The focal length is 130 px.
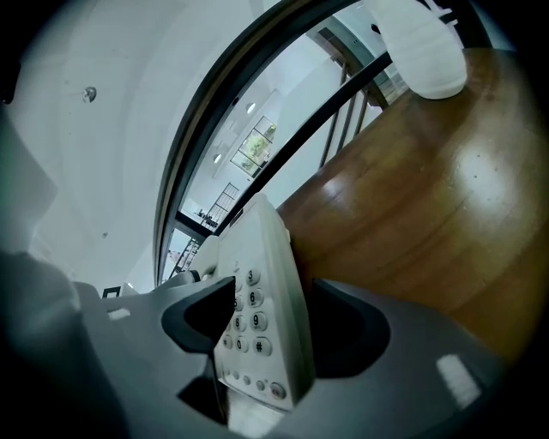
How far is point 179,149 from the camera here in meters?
0.317

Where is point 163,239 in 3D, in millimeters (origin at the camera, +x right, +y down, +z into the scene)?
(-594, 124, 586)

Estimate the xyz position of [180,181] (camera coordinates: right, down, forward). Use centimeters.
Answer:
(-31.7, -12.4, 38.9)

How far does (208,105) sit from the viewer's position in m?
0.251

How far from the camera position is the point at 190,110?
25.3 centimetres

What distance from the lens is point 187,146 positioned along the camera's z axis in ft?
1.028

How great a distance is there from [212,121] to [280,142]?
1.562 m

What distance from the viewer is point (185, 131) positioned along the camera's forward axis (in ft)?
0.941

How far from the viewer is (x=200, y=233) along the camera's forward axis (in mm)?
535

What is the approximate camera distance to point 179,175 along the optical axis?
0.374 m

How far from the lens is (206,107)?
0.253m

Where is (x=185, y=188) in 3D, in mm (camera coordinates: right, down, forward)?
(-312, -105, 416)

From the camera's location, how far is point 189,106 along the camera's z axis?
9.77 inches
